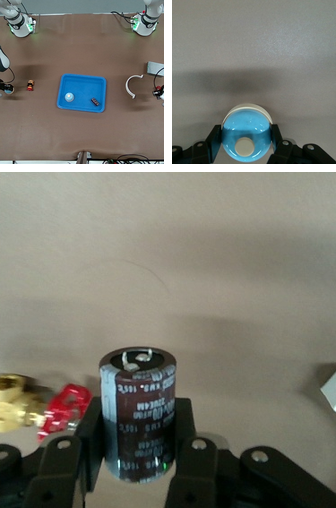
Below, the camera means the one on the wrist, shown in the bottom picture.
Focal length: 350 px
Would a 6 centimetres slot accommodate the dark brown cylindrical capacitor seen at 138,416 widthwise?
Yes
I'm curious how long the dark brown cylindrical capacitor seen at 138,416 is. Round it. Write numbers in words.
Five centimetres
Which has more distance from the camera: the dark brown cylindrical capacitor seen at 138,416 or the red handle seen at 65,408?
The red handle
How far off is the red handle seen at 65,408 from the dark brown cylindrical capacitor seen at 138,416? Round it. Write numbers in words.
Eleven centimetres
